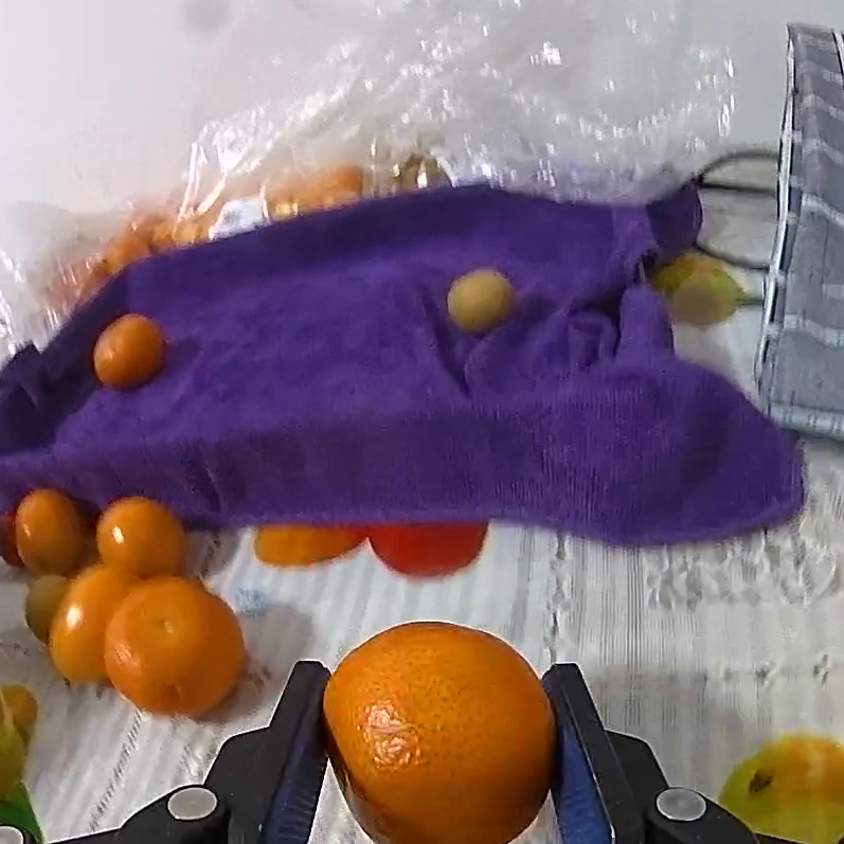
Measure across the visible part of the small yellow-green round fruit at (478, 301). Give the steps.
Actual span: about 2.9 cm
Edges: (452, 319), (510, 280)
Span in the image = sqrt((510 - 452)^2 + (319 - 280)^2) = 70 px
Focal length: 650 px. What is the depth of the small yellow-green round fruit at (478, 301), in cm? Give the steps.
Distance from the camera = focal length * actual span / span in the image = 650 * 2.9 / 70 = 26.9 cm
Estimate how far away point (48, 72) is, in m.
0.441
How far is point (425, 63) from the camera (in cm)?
35.7
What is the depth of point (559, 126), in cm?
30.7
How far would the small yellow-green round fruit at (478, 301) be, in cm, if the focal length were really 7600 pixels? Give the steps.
Distance from the camera = focal length * actual span / span in the image = 7600 * 2.9 / 70 = 314.9 cm
